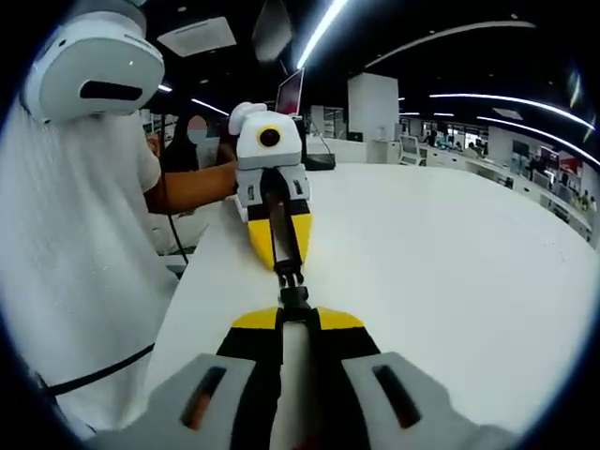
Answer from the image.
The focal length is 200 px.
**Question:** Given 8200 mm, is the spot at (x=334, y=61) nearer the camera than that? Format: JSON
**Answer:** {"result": true}

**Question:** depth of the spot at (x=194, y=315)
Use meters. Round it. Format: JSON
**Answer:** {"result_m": 0.12}

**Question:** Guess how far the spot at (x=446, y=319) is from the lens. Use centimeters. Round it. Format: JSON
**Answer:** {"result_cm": 10}

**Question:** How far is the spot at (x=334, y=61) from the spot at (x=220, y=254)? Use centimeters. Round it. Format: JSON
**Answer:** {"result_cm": 520}

